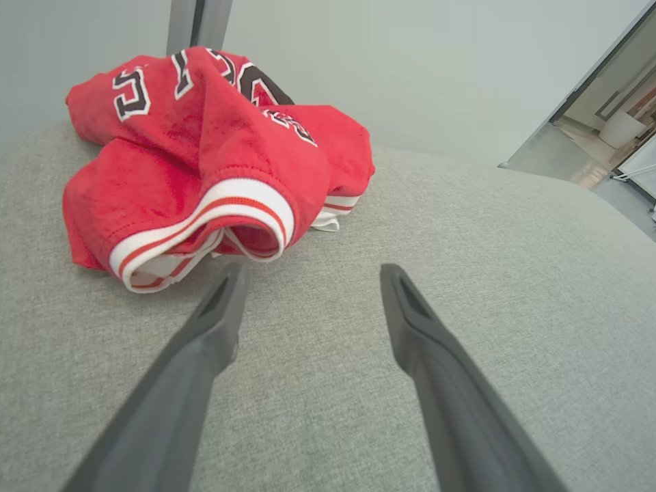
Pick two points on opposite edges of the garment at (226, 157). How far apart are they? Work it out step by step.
Actual size: about 20.6 cm
Endpoints: (65, 190), (365, 129)
Size in the image = sqrt((365 - 65)^2 + (190 - 129)^2) = 306 px
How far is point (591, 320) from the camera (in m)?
0.311
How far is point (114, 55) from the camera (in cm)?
48.9
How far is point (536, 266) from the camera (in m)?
0.344
